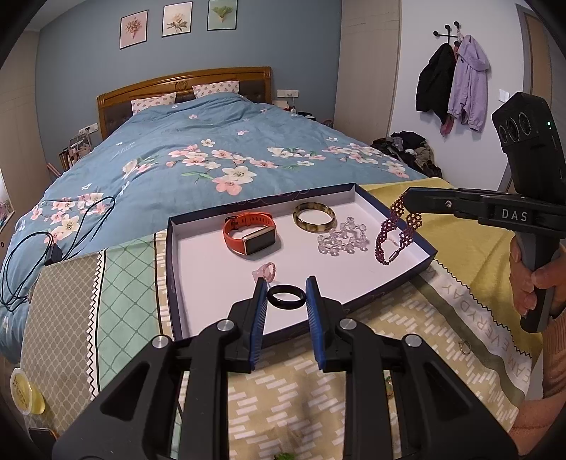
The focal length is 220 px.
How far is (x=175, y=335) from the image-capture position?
139 mm

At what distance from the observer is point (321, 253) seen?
26.2 cm

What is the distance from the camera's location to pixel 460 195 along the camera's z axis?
0.395 ft

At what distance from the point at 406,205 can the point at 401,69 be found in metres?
2.064

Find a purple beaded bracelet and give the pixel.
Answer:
[394, 230]

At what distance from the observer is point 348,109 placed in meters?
2.184

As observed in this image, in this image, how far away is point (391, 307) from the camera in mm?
201

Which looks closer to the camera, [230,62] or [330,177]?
[330,177]

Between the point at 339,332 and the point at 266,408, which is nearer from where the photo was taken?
the point at 339,332

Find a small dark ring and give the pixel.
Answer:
(285, 296)

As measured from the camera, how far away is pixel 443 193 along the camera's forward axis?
0.134 meters

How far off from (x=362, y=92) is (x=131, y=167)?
2.234m

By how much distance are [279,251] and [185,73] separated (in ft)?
7.105

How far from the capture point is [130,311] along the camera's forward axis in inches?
6.87

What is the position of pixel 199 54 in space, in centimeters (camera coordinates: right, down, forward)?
(-83.0, -167.6, 147.8)

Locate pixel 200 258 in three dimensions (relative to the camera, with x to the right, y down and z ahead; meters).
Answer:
(-0.101, 0.037, 0.243)

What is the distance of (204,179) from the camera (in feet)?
1.647

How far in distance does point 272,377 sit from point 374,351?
0.123m

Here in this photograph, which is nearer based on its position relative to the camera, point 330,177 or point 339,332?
point 339,332
